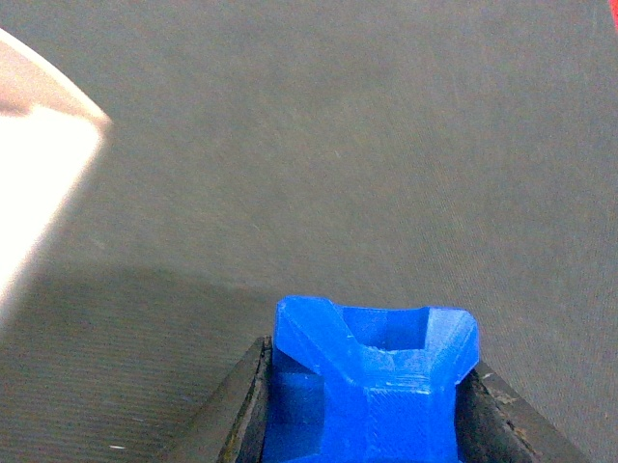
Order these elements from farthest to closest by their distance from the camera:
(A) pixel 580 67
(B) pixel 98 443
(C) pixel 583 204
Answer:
1. (A) pixel 580 67
2. (C) pixel 583 204
3. (B) pixel 98 443

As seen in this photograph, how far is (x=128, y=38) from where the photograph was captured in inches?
12.82

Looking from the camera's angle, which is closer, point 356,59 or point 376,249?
point 376,249

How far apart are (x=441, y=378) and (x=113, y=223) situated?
236 mm

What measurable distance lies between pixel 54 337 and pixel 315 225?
164 mm

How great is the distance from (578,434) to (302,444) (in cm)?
19.1

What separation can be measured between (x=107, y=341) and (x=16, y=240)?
94 mm

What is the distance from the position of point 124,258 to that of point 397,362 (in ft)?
0.691

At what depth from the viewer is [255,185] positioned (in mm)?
261

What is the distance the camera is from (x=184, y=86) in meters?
0.302

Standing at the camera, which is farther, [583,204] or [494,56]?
[494,56]

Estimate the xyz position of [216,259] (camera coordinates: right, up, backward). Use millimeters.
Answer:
(-61, -13, -237)

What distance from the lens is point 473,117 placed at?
0.947 feet

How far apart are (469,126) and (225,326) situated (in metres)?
0.221

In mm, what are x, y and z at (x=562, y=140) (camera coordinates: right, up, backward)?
(179, 72, -279)

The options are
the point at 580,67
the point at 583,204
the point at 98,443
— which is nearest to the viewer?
the point at 98,443

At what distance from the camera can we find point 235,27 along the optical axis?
333 millimetres

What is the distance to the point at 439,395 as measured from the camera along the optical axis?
0.073m

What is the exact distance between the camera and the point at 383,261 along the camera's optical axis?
0.236 meters

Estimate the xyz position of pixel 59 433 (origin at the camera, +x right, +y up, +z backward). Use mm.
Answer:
(-131, -100, -197)

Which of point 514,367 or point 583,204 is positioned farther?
point 583,204

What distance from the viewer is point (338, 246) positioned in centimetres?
24.1

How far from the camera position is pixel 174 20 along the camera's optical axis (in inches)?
13.21
